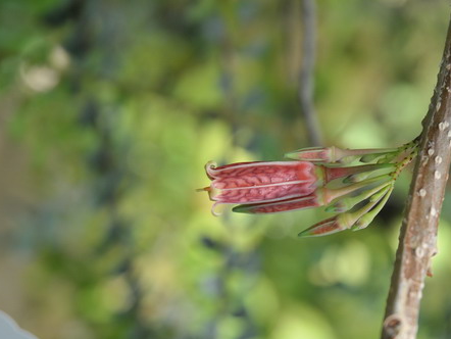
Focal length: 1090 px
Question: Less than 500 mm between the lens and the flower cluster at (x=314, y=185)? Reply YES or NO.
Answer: YES

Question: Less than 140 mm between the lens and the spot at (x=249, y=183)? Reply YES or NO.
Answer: NO

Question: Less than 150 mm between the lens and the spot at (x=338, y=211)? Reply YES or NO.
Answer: NO

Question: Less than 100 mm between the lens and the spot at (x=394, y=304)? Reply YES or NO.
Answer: NO

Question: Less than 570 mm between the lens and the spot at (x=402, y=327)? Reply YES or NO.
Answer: YES

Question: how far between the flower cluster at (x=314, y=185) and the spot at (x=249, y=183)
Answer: 0.6 in

